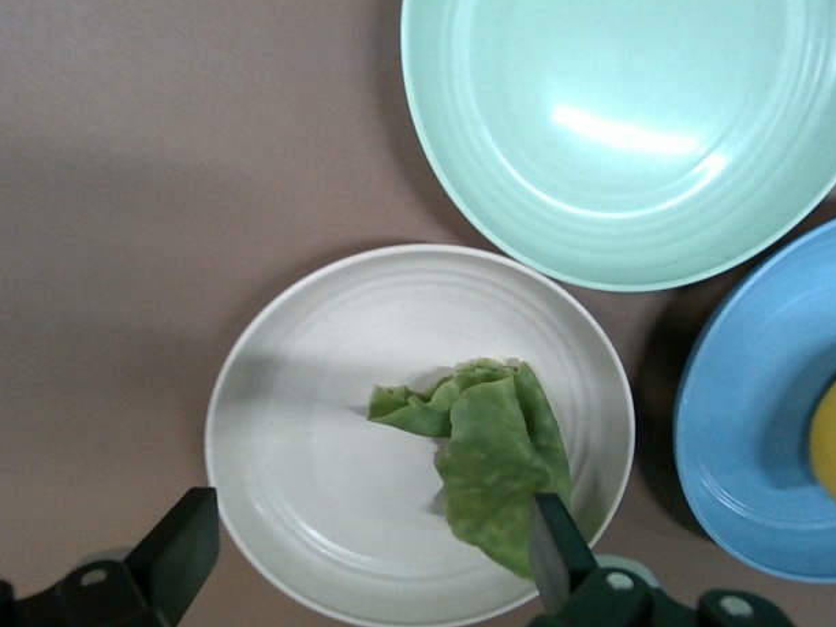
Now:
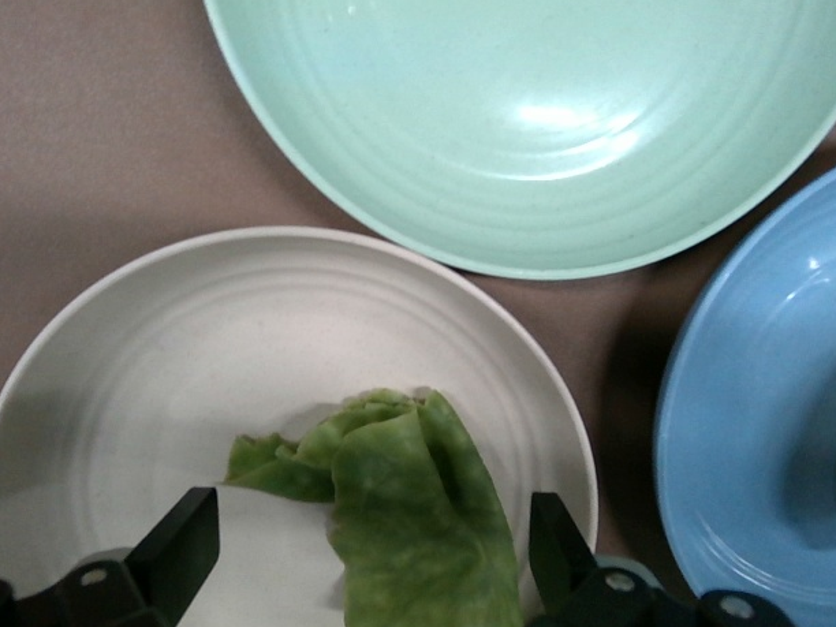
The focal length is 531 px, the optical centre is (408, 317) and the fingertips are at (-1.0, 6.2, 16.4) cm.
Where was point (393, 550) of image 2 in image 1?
[485, 472]
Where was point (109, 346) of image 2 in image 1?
[294, 319]
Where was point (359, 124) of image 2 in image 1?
[489, 169]
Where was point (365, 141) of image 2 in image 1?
[492, 181]
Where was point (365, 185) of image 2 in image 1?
[491, 214]
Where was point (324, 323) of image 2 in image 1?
[447, 308]
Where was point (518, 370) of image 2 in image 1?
[585, 351]
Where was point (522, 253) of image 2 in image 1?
[597, 270]
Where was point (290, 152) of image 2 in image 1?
[450, 192]
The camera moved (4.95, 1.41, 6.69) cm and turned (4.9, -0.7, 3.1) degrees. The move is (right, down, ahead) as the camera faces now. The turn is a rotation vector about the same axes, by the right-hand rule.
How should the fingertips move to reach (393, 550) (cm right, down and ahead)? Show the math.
Same point in image 1: (485, 472)
Lens distortion: small
Without the rotation = (485, 472) rotated by (-4.9, 0.7, -3.1) degrees = (504, 518)
Shift in x = 504 - 393 = 111 px
Pixels from centre = 504 - 408 = 96 px
Depth = (focal length × move right - pixels from centre × move ahead) / shift = (531 × 4.95 - 96 × 6.69) / 111 = (2628.45 - 642.24) / 111 = 1986.21 / 111 = 17.9 cm
Right of the camera = (x - centre x) × depth / focal length = (393 - 408) × 17.9 / 531 = -0.5 cm
Down from the camera = (y - centre y) × depth / focal length = (550 - 317) × 17.9 / 531 = 7.9 cm
Offset = (right, down, depth) - fingertips = (-0.5, 7.9, 17.9) - (-1.0, 6.2, 16.4) = (0.5, 1.7, 1.5) cm
Is that point where the fingertips would close? no
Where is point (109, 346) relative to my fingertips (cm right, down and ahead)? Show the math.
Same point in image 1: (294, 319)
Lens distortion: small
Without the rotation = (294, 319) rotated by (-4.9, 0.7, -3.1) degrees = (302, 370)
Shift in x = 302 - 109 = 193 px
Pixels from centre = 302 - 408 = -106 px
Depth = (focal length × move right - pixels from centre × move ahead) / shift = (531 × 4.95 - (-106) × 6.69) / 193 = (2628.45 - (-709.14)) / 193 = 3337.59 / 193 = 17.3 cm
Right of the camera = (x - centre x) × depth / focal length = (109 - 408) × 17.3 / 531 = -9.7 cm
Down from the camera = (y - centre y) × depth / focal length = (346 - 317) × 17.3 / 531 = 0.9 cm
Offset = (right, down, depth) - fingertips = (-9.7, 0.9, 17.3) - (-1.0, 6.2, 16.4) = (-8.7, -5.3, 0.9) cm
Is that point where the fingertips would close? no
